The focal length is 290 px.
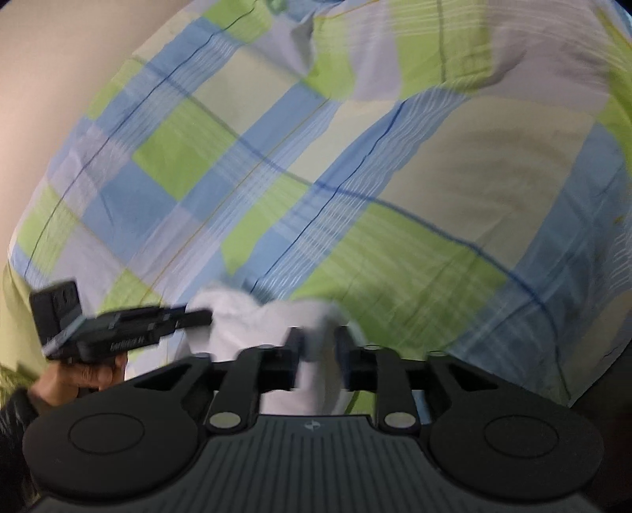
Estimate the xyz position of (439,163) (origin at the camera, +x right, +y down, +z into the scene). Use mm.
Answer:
(115, -104, 250)

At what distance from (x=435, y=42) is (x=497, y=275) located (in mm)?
318

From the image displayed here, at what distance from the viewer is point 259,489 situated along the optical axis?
0.04 m

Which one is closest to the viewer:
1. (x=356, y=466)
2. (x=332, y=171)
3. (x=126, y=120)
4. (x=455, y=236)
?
(x=356, y=466)

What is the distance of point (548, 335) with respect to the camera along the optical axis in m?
0.16

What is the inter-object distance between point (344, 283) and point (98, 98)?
2.273 ft

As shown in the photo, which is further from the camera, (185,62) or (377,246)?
(185,62)

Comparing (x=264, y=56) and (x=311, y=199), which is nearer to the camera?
(x=311, y=199)

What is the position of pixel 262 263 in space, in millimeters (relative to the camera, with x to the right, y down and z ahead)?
(-72, -13, 384)

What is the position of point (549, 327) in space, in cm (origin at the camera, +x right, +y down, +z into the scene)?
(16.0, 3.8, 15.6)

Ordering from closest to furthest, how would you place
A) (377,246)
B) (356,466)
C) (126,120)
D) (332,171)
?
(356,466)
(377,246)
(332,171)
(126,120)

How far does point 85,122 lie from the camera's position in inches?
17.67

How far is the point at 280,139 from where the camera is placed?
0.57 meters

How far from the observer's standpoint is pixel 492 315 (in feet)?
0.54

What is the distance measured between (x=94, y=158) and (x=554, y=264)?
757 millimetres

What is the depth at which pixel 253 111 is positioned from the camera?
1.799 feet

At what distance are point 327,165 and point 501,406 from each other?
0.41 meters

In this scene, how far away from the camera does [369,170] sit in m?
0.32

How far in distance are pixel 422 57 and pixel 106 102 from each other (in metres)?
0.64

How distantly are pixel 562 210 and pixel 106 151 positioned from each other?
739 mm

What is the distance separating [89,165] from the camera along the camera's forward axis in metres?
0.47

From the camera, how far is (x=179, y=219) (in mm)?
565

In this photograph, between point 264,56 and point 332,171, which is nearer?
point 332,171
